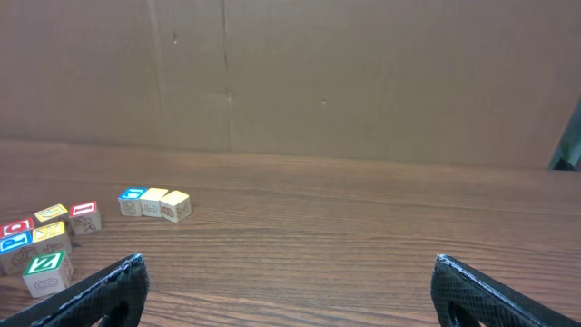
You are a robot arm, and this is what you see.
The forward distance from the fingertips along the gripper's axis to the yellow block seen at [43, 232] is 8.1 inches.
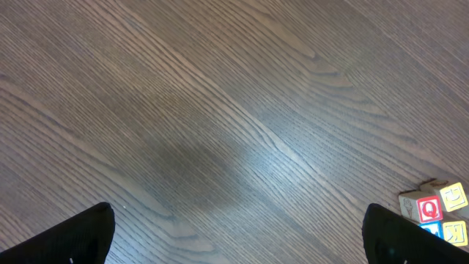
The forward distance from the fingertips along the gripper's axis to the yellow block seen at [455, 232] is 5.5 inches.
